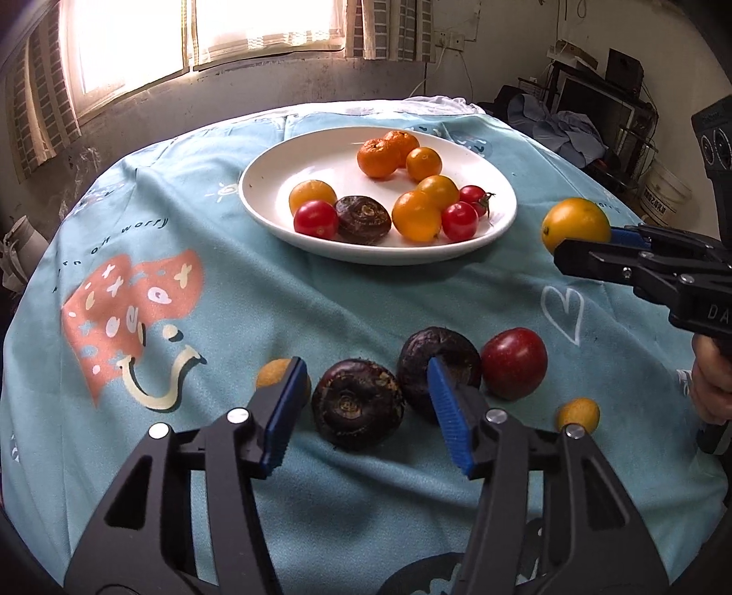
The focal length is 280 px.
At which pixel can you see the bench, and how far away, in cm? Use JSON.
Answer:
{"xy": [192, 284], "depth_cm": 17.4}

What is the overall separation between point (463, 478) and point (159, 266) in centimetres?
25.0

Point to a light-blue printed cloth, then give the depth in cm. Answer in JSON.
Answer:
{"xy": [320, 504], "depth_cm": 9.9}

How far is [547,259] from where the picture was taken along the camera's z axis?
0.206m

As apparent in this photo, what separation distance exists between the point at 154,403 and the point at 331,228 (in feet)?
0.514

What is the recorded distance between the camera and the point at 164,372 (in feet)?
0.425

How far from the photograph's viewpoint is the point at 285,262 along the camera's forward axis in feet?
0.633

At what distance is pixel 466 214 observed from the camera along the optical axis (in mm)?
190

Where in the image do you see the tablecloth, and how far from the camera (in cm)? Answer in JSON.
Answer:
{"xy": [275, 298], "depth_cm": 16.3}

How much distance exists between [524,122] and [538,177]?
87.6cm

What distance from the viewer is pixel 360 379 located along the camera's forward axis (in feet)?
0.392

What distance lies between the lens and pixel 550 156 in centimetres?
38.4

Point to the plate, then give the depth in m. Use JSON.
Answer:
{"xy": [275, 183], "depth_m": 0.256}

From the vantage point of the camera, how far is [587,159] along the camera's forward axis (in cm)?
68.8

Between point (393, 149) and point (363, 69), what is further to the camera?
point (363, 69)

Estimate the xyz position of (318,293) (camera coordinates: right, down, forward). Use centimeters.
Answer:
(-3.0, 0.2, 17.6)

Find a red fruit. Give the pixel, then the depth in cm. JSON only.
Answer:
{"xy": [515, 364], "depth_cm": 12.3}

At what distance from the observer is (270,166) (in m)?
0.262

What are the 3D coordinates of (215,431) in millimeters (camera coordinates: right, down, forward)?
(-43, 40, 64)

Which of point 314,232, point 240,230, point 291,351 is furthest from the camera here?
point 240,230

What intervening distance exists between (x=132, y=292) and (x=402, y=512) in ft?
0.739

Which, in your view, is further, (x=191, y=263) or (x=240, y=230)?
(x=240, y=230)
